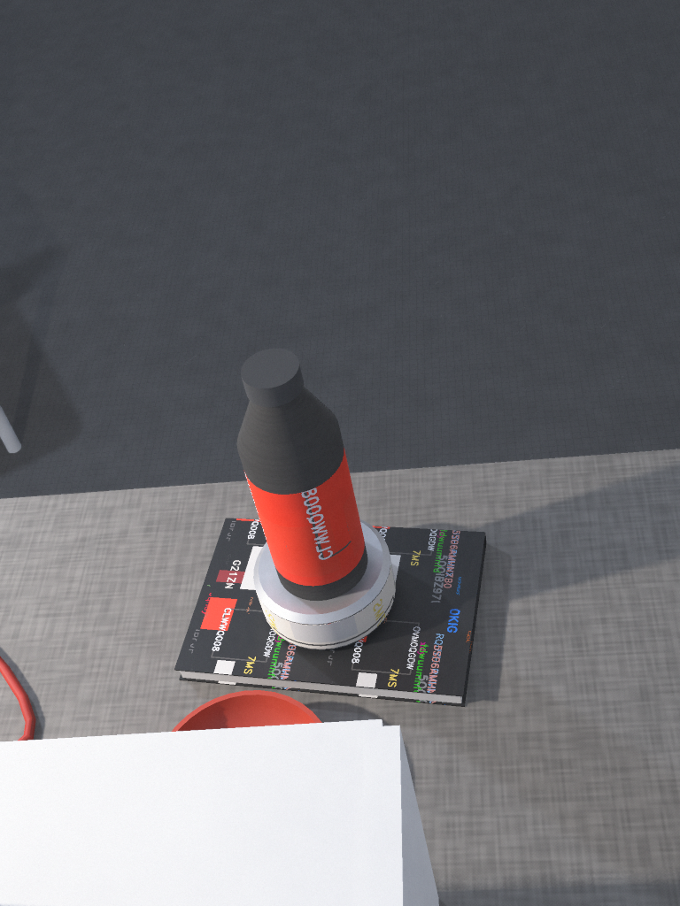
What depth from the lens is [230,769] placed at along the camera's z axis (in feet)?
1.433

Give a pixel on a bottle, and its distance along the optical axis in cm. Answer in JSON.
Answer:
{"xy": [299, 480], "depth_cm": 57.2}

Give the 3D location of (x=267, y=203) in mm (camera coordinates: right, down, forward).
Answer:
(-175, -608, 2662)

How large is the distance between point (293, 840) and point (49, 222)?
2553 mm

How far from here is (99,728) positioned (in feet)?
2.184

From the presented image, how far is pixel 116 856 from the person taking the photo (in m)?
0.419

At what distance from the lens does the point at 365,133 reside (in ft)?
9.238

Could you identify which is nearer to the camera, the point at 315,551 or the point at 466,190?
the point at 315,551

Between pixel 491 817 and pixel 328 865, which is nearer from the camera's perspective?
pixel 328 865

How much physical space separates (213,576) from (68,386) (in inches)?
65.74

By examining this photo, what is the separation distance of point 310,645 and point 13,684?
0.632 ft

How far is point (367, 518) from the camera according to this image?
748 millimetres

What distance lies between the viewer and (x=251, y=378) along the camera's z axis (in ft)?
1.798

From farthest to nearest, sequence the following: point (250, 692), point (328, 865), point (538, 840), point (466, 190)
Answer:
1. point (466, 190)
2. point (250, 692)
3. point (538, 840)
4. point (328, 865)

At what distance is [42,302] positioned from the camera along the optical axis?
2522 millimetres

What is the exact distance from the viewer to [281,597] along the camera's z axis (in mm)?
653

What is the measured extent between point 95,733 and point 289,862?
28.9 cm

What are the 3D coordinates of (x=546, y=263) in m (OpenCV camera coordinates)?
(0.441, -0.405, 2.336)
